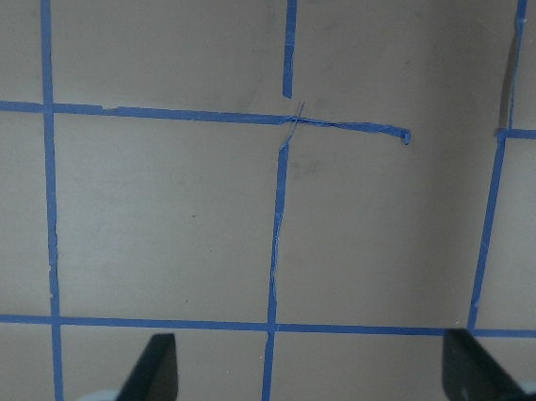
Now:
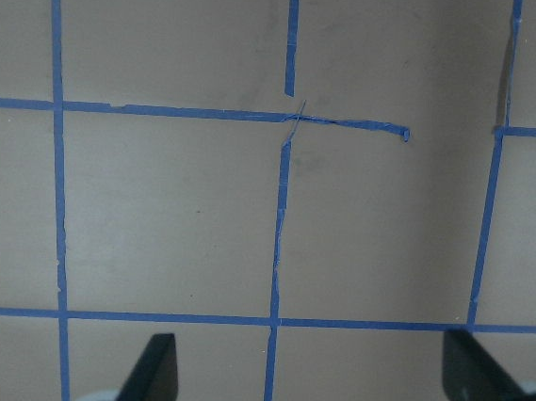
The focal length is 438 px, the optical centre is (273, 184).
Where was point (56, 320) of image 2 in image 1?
[48, 326]
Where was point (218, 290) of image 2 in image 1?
[214, 295]
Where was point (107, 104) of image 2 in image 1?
[100, 107]
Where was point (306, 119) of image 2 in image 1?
[305, 121]
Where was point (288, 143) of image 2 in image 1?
[286, 146]
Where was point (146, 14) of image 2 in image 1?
[139, 13]
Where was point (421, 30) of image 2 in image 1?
[423, 30]
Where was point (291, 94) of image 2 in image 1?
[289, 96]
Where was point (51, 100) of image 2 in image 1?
[41, 102]
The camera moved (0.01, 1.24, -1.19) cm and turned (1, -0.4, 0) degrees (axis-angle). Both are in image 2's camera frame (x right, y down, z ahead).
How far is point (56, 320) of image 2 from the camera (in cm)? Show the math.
In image 1: (48, 326)
Lens distortion: small
With the camera's turn undone = (48, 326) rotated by (-1, 0.4, 0) degrees = (51, 334)
Shift in y = 334 - 320 = 14 px
Pixels from centre = 334 - 184 = 150 px
Depth = (focal length * move down - pixels from centre * move ahead) / shift = (438 * 1.24 - 150 * (-1.19)) / 14 = (543.12 - (-178.5)) / 14 = 721.62 / 14 = 51.5 cm
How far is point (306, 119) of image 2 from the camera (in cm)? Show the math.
In image 1: (305, 121)
Lens distortion: small
With the camera's turn undone = (305, 121) rotated by (-1, 0.4, 0) degrees = (308, 129)
Shift in y = 129 - 119 = 10 px
Pixels from centre = 129 - 184 = -55 px
Depth = (focal length * move down - pixels from centre * move ahead) / shift = (438 * 1.24 - (-55) * (-1.19)) / 10 = (543.12 - 65.45) / 10 = 477.67 / 10 = 47.8 cm
